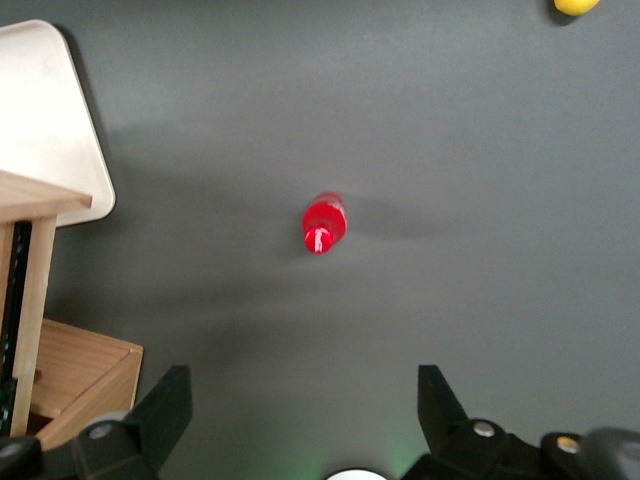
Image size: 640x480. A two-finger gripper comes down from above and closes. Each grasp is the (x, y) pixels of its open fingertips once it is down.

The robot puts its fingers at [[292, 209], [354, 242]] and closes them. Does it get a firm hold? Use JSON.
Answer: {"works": true}

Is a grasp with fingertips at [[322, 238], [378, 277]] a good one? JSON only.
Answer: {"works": false, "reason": "finger_hits_object"}

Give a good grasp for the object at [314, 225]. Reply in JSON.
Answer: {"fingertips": [[292, 246], [346, 213]]}

